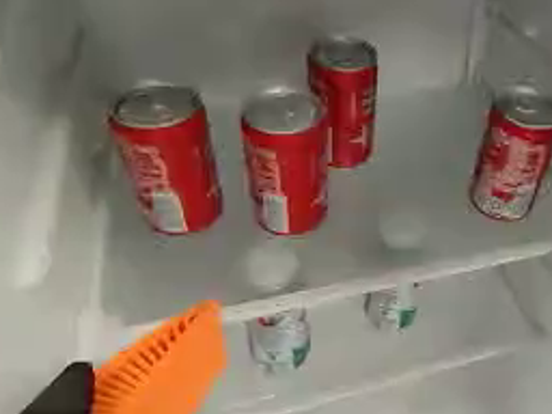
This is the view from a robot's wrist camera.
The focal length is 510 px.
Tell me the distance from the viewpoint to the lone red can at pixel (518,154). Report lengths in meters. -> 0.354
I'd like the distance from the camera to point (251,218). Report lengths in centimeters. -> 43.9
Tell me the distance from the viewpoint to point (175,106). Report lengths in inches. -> 14.7
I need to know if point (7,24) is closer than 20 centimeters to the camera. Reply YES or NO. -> NO
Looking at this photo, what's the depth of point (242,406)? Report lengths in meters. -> 0.509
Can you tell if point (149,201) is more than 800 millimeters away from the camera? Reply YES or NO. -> NO
